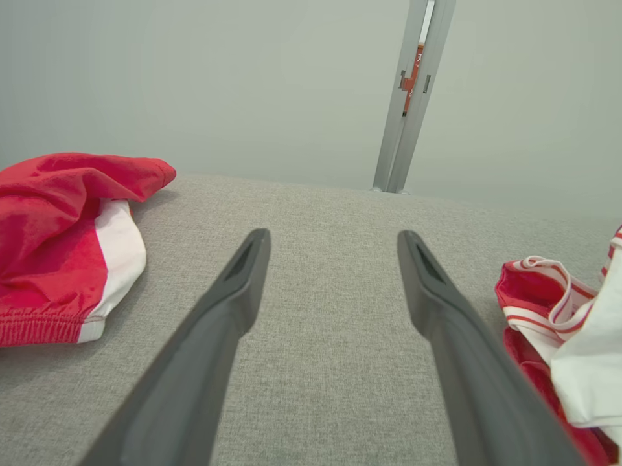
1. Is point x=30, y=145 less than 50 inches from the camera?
yes
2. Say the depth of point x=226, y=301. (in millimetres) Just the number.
78
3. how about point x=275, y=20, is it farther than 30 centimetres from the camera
yes
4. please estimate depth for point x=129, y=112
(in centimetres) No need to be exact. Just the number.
67
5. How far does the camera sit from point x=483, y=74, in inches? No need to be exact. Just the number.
24
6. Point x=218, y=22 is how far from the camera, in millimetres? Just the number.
573
